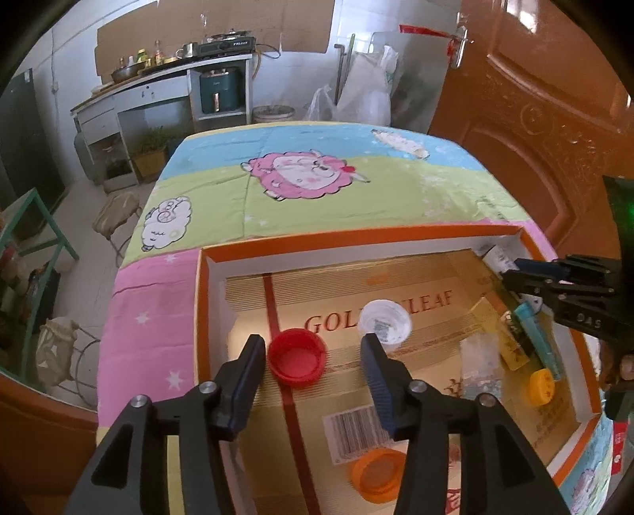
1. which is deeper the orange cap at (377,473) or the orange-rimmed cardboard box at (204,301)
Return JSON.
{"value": "orange-rimmed cardboard box"}
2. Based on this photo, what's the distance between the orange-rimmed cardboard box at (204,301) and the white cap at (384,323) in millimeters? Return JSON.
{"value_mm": 100}
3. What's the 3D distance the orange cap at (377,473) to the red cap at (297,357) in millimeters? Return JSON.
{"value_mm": 74}
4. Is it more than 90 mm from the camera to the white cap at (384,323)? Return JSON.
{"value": true}
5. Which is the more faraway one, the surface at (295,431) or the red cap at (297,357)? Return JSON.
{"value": "red cap at (297,357)"}
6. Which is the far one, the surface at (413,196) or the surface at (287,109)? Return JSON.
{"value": "surface at (287,109)"}
